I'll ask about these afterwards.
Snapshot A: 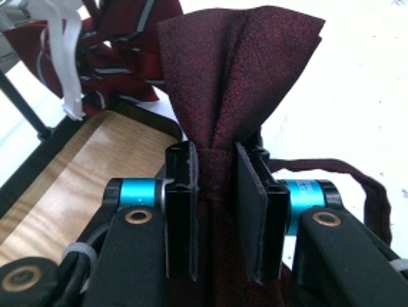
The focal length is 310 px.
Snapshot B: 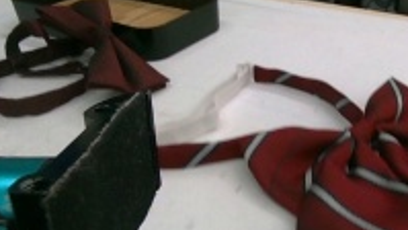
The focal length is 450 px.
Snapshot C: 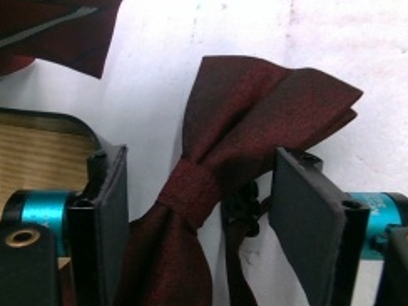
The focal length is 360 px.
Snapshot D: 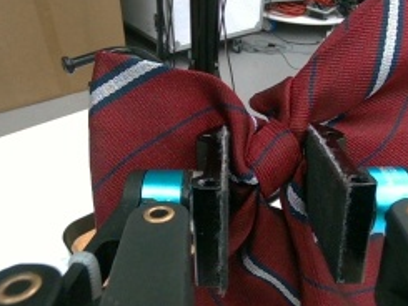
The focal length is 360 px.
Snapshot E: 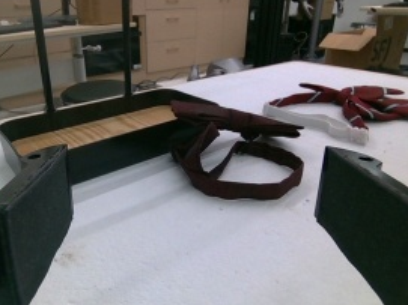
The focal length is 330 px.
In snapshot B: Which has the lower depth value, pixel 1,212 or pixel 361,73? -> Pixel 1,212 is closer to the camera.
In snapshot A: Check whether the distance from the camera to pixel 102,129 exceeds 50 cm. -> No
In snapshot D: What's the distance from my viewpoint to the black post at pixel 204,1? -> 117.2 cm or so.
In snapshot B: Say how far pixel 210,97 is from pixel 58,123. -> Somewhere around 10.0 cm.
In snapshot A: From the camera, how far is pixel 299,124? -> About 26.2 cm from the camera.
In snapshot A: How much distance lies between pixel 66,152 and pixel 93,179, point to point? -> Approximately 3.7 cm.
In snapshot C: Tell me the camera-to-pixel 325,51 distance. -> Somewhere near 14.5 cm.
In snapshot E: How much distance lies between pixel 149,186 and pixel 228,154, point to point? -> It comes to 7.8 cm.
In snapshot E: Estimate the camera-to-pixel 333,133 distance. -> It's 35.7 cm away.
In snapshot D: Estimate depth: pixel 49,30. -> Maybe 173.4 cm.
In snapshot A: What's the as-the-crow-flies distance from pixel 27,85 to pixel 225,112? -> approx 28.9 cm
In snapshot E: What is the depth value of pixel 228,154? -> Roughly 29.0 cm.
